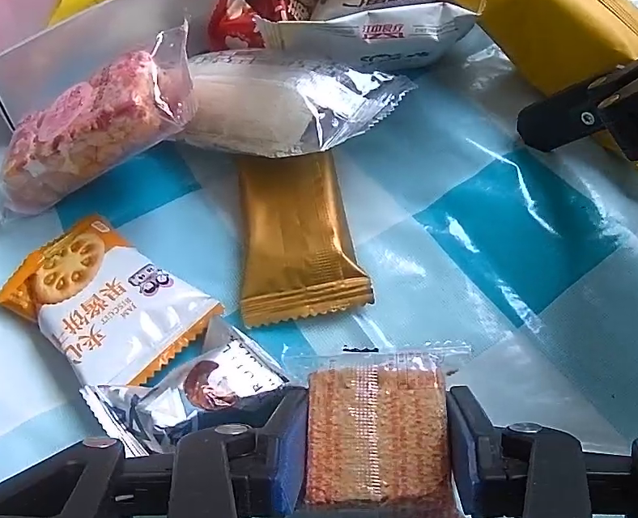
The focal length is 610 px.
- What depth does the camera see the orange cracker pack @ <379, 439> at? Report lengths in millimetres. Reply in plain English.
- Relative to the camera, the orange cracker pack @ <379, 439> sits at a depth of 131 millimetres.
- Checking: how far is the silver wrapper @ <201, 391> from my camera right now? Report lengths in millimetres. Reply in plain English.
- The distance between the lens and the silver wrapper @ <201, 391> is 159 millimetres.
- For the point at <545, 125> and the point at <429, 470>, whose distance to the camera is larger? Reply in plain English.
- Of the two, the point at <545, 125> and the point at <429, 470>, the farther is the point at <545, 125>.
